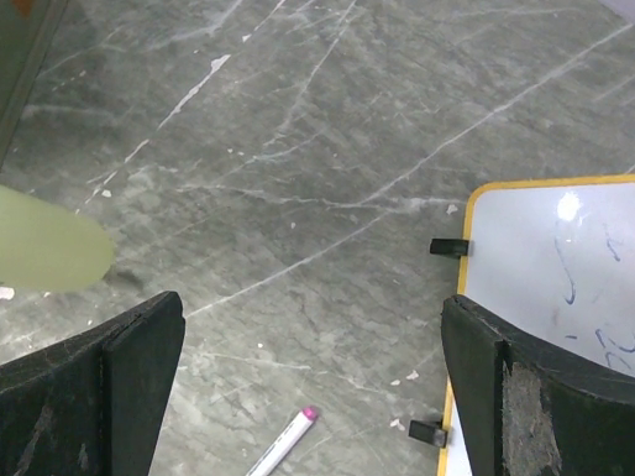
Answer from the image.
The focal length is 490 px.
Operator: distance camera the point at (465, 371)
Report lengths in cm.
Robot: I'd estimate 12.7 cm.
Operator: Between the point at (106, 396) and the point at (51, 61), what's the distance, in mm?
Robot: It comes to 498 mm.
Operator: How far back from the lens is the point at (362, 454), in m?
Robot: Depth: 0.392 m.
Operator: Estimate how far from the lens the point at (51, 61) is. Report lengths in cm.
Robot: I'd say 49.0 cm.
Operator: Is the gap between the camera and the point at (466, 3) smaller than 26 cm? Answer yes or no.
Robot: No.
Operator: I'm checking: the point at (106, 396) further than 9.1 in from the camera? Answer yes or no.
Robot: No.
